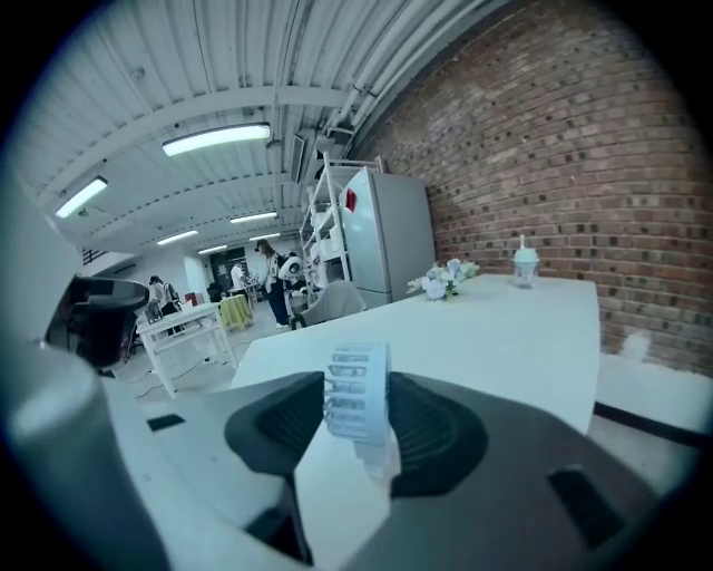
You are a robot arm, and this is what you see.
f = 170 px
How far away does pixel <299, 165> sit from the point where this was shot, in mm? about 2265 mm
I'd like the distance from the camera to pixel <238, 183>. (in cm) about 250.4 cm
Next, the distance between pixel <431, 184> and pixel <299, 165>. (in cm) about 218.2 cm
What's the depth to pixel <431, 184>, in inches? about 47.0 in
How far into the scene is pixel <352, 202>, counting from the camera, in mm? about 1182 mm
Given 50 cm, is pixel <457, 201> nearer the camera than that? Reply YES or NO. NO
